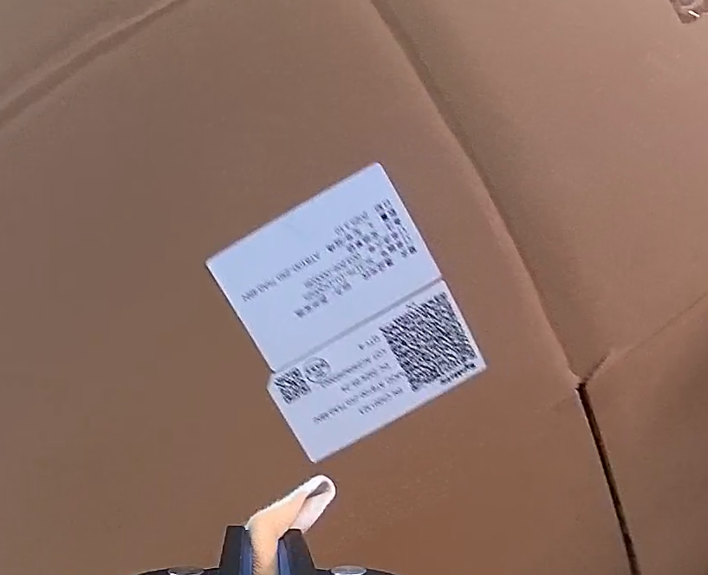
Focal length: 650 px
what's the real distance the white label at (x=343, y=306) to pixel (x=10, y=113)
The estimated distance from pixel (x=10, y=113) to the white label at (x=343, y=306) is 151 mm.
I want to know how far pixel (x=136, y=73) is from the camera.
The camera sees pixel (x=136, y=73) at a depth of 222 mm.
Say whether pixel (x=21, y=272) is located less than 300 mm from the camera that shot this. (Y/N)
Y.
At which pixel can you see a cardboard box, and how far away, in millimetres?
(x=83, y=167), 225 mm
